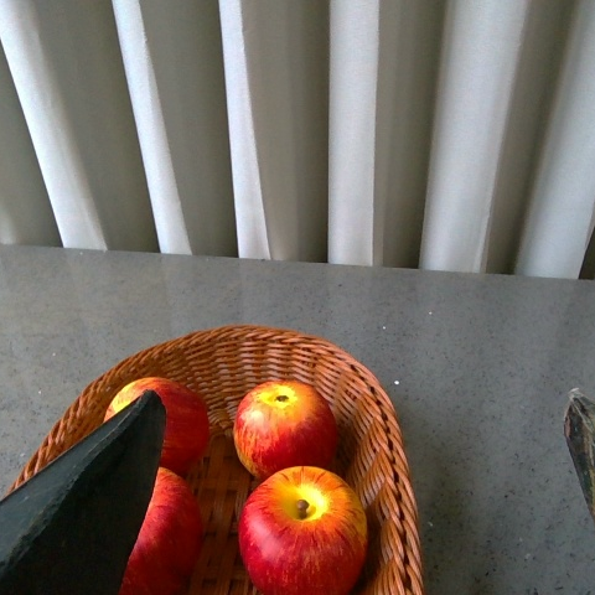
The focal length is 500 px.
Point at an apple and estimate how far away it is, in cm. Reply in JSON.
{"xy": [284, 428], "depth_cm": 32.1}
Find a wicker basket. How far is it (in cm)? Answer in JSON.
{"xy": [221, 362], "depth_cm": 42.7}
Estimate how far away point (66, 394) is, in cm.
46.4
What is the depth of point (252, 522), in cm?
26.0
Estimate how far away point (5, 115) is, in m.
0.66
